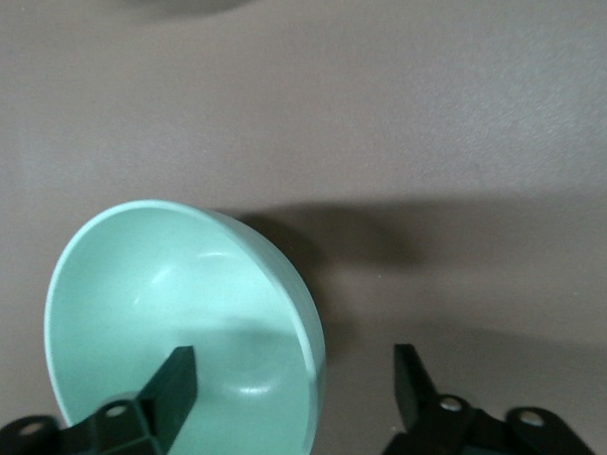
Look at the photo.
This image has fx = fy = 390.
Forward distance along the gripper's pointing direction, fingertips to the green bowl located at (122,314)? 37 millimetres.
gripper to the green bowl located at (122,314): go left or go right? Left.
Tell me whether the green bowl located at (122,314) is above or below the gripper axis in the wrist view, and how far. Up: 4 millimetres.
